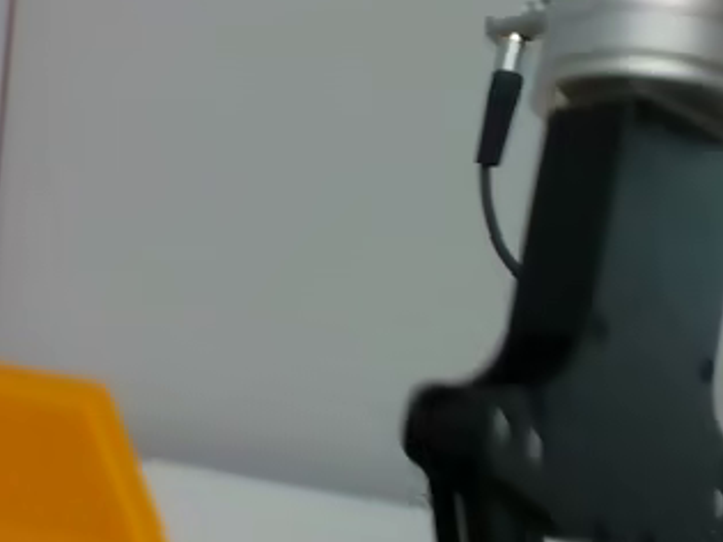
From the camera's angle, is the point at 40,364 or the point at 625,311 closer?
the point at 625,311

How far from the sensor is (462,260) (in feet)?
2.80

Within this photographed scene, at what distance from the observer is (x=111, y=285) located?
896mm

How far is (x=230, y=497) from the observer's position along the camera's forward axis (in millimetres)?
809

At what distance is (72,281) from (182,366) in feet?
0.30

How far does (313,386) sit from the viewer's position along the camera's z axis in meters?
0.88

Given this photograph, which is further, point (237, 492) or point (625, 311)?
point (237, 492)

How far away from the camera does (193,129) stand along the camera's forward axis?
2.865 ft

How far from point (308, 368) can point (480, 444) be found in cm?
57.4

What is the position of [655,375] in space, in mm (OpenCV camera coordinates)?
(71, 25, 339)

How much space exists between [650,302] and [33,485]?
285 mm

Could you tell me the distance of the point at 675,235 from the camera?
1.128 feet

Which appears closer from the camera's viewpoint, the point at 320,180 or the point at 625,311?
the point at 625,311

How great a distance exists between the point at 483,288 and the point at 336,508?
0.530ft

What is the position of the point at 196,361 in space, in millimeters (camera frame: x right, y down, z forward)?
(-106, 58, 892)

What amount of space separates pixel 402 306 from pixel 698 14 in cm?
54.1

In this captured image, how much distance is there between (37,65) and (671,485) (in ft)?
2.10

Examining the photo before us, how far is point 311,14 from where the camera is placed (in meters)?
0.85

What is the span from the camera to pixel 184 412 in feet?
2.94

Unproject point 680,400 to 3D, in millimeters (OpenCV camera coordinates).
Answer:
(78, 32, 345)

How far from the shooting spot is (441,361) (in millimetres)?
865
